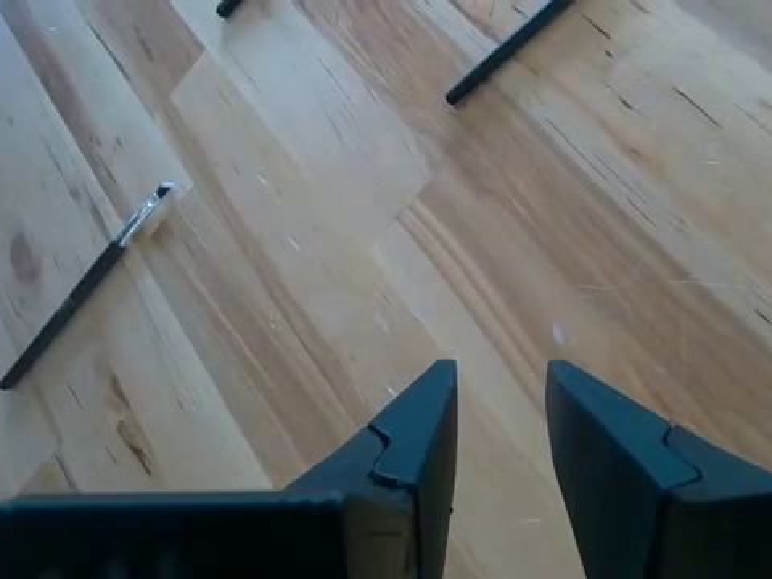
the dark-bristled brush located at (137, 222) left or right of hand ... Left
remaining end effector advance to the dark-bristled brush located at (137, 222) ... 5.7 inches
